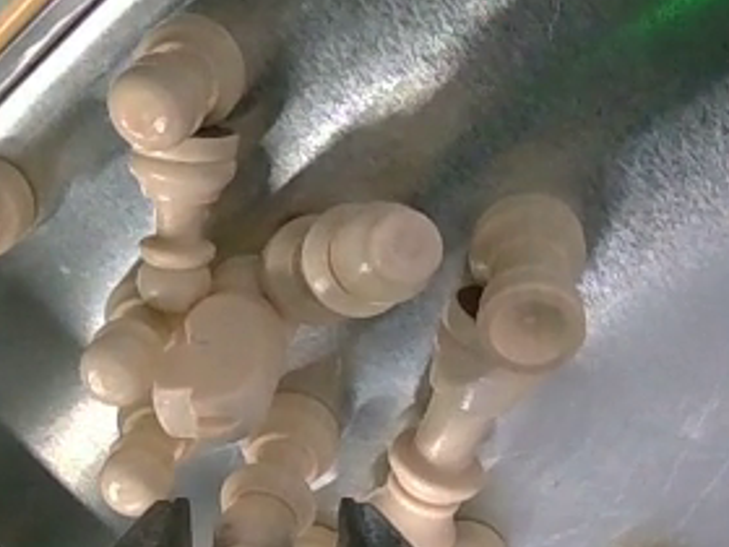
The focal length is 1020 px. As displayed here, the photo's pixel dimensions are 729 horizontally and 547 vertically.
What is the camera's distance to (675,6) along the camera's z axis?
147mm

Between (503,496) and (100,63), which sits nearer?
(100,63)

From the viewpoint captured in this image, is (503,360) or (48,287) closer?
(503,360)

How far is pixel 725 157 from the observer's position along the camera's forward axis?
15.4 cm

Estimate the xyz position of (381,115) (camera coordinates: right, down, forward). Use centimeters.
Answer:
(0.2, -2.3, 15.7)

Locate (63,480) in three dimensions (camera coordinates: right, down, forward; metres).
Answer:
(-0.058, 0.040, 0.190)

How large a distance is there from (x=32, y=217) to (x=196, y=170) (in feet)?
0.117

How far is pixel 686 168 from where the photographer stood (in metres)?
0.155

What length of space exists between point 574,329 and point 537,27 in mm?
45

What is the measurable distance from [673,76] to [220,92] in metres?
0.063

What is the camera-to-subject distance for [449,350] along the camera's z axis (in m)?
0.155

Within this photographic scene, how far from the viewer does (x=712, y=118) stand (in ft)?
0.498

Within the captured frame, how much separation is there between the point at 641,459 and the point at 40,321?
0.107 meters

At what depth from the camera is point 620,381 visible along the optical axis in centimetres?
16.9

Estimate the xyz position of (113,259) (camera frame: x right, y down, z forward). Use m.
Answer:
(-0.042, -0.002, 0.171)

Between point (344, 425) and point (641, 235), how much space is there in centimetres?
5.8

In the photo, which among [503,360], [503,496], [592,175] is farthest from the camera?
[503,496]

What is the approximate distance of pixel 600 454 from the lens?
0.174 metres

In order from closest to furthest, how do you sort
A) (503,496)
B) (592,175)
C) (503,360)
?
(503,360) → (592,175) → (503,496)

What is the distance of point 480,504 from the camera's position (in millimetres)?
181

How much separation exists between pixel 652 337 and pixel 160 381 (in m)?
0.078

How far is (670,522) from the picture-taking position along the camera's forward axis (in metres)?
0.178
